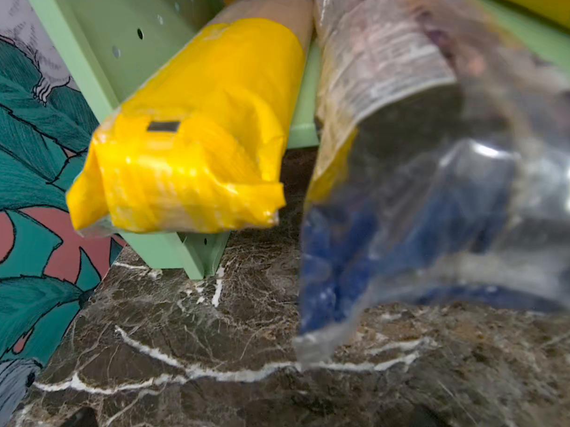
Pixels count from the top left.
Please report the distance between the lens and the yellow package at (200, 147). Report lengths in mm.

87 mm.

